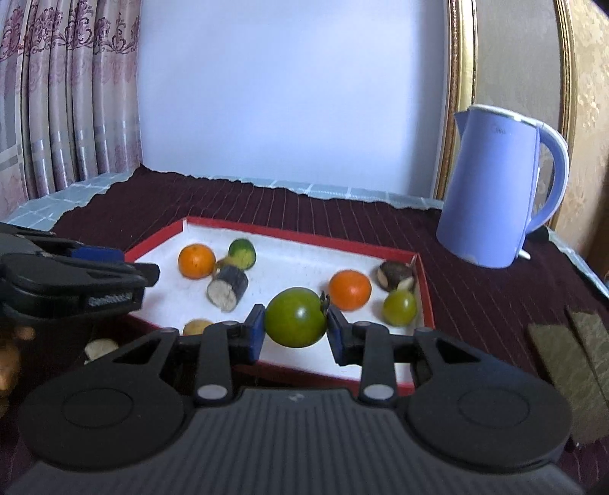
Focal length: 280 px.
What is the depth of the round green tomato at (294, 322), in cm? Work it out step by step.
Actual size ~ 2.9 cm
Opposite edges: (288, 288), (300, 348)
Apparent size = sqrt((300 - 288)**2 + (348 - 288)**2) = 61 px
Depth = focal length * actual size / apparent size = 280 * 2.9 / 61 = 13.3 cm
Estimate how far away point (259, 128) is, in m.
0.888
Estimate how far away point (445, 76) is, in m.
0.577
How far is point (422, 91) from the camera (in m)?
0.667
